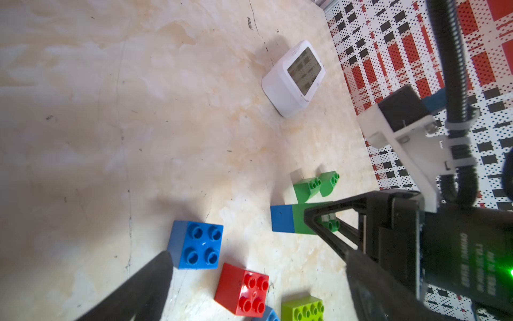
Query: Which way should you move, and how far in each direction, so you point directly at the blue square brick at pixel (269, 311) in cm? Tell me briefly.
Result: Roughly 1.2 centimetres right and 13.8 centimetres down.
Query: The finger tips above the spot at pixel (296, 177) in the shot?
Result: No.
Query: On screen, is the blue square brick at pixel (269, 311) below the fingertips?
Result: Yes.
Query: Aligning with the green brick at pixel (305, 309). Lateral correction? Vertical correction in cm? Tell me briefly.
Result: Approximately 5.8 centimetres right and 17.0 centimetres down.
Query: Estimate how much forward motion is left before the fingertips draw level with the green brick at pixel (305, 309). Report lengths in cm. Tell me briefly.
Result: 5.9 centimetres forward.
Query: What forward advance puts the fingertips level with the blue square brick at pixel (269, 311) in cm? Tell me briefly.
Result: Approximately 4.2 centimetres.
